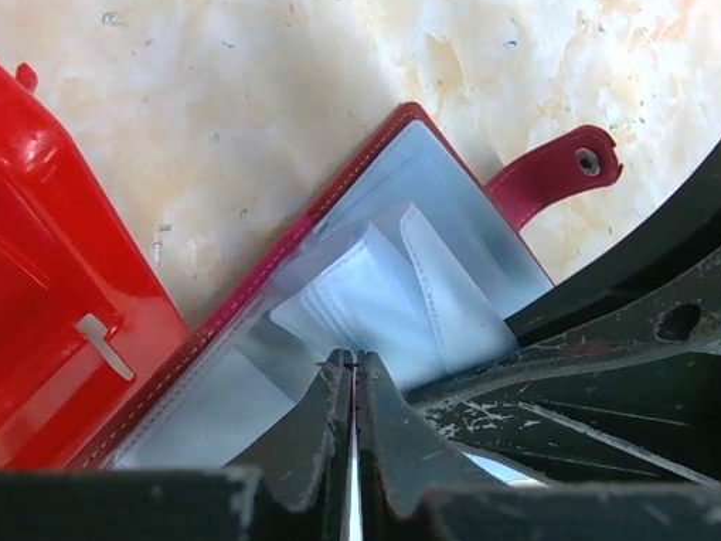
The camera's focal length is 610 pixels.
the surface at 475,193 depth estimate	19.8 cm
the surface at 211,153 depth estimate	16.9 cm
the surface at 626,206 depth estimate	25.9 cm
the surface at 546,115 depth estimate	23.7 cm
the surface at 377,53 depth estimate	19.9 cm
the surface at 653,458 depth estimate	13.9 cm
